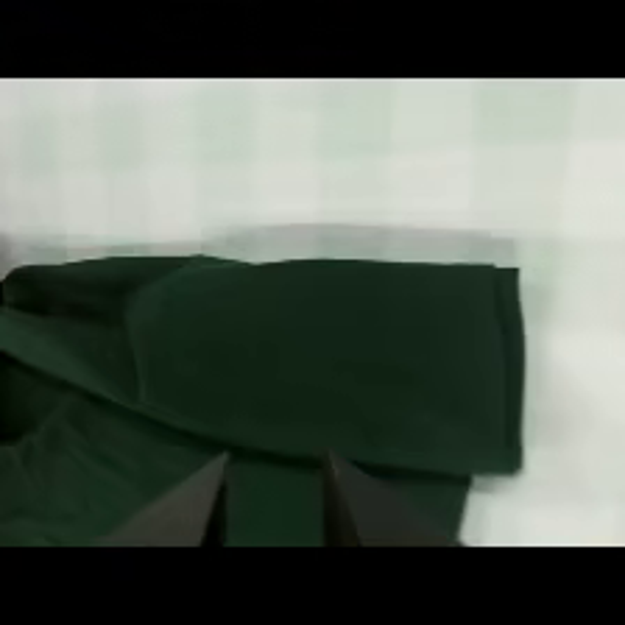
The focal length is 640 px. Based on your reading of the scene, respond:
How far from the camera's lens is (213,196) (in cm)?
36.4

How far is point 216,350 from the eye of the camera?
34.6 centimetres

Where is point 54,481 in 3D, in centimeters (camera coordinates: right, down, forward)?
(-14.8, 9.1, 43.9)

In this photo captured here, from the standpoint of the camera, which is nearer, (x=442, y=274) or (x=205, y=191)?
(x=442, y=274)

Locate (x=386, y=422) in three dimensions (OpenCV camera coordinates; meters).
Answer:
(0.056, 0.036, 0.310)

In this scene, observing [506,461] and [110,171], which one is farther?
[110,171]

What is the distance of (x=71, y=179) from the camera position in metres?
0.420

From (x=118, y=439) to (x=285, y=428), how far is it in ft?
0.450

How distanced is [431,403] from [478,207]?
0.092 m

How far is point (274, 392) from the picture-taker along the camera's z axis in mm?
334

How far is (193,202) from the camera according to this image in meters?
0.372

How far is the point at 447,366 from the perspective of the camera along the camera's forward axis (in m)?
0.295

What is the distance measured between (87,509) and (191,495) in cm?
29.4

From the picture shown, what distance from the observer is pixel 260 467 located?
0.354m

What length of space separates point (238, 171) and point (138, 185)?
0.246ft

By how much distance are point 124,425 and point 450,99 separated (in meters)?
0.272

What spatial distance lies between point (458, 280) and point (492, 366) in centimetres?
4.2

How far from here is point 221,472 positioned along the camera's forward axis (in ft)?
0.578

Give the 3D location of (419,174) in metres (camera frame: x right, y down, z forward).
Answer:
(0.070, -0.081, 0.299)

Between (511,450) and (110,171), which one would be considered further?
(110,171)

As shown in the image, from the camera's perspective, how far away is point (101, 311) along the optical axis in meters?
0.404
